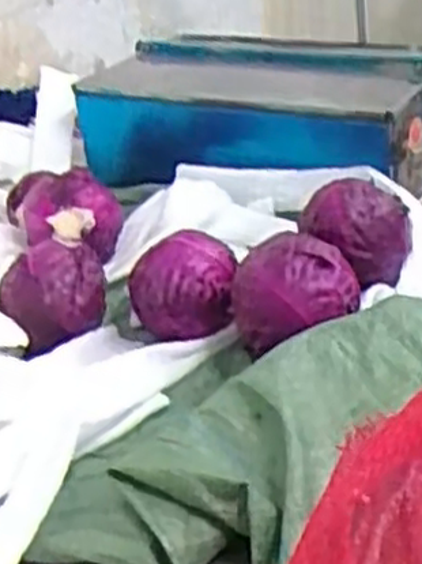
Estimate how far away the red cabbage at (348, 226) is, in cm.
107.2
